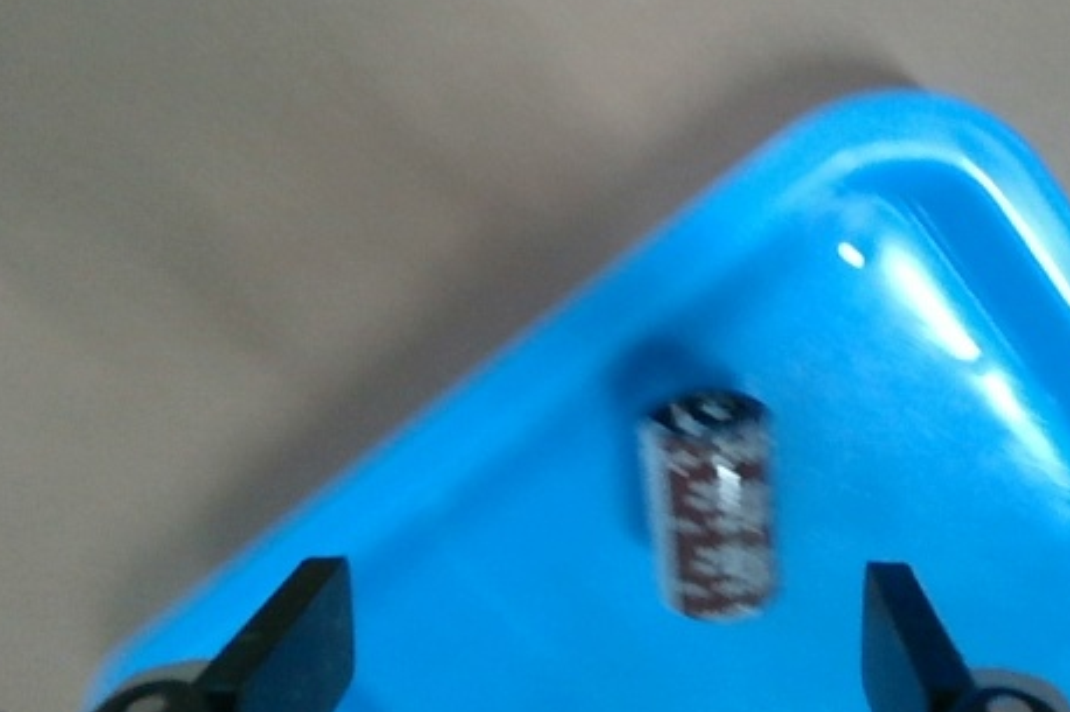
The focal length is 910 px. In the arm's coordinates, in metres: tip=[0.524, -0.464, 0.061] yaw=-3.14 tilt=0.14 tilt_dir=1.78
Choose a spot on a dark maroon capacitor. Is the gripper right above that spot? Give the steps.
Dark maroon capacitor: at (711, 507)
Spot straight below the gripper: (615, 461)
Gap right in the image ≈ 0.022 m
Gap up in the image ≈ 0.000 m
Image right, in the arm's axes = (cos(yaw), sin(yaw)) = (cos(-3.14), sin(-3.14)) = (-1.000, -0.002)
Image up, in the arm's axes = (-sin(yaw), cos(yaw)) = (0.002, -1.000)
Move = gap right × image right + gap up × image up = 0.022 × (-1.000, -0.002) + 0.000 × (0.002, -1.000) = (-0.022, 0.000) m
Goal = tip + move = (0.524, -0.464) + (-0.022, 0.000) = (0.502, -0.464) m
Distance to move = √((-0.022)² + 0.000²) = 0.022 m
Lined up (within 0.02 m)? 0.022 ≥ 0.02, so no
